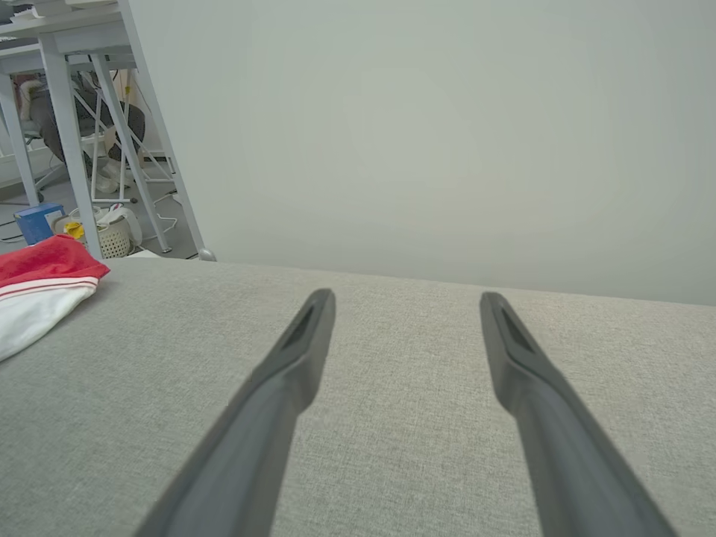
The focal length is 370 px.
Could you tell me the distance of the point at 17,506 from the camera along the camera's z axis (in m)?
0.23

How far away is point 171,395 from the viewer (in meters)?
0.29

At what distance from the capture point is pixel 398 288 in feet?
1.32

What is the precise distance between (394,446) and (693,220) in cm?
48.3

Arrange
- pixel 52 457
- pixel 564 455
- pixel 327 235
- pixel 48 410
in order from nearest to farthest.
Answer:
pixel 564 455 → pixel 52 457 → pixel 48 410 → pixel 327 235

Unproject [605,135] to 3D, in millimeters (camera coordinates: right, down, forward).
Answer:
(308, -166, 424)

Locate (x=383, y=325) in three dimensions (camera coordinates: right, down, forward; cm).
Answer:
(2.4, 5.3, 34.2)

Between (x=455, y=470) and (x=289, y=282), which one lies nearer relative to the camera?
(x=455, y=470)

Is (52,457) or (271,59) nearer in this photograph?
(52,457)

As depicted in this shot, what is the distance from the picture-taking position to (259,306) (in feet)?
1.28

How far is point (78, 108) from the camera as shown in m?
1.96

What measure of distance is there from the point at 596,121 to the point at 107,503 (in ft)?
1.91

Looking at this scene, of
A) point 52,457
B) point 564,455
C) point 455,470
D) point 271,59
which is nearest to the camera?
point 564,455

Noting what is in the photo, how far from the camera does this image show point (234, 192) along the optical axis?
2.384ft

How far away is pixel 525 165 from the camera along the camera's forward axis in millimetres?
480

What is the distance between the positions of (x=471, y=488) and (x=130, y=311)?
379 millimetres

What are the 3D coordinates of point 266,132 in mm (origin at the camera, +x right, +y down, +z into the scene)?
(-153, -229, 631)

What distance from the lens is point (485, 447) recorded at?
0.728 feet

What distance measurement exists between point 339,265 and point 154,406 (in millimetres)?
443

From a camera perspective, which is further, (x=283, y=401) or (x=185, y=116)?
(x=185, y=116)

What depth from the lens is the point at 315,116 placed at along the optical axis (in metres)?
0.58

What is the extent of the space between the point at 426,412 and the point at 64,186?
102.40 inches

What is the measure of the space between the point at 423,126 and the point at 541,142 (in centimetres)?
16.2
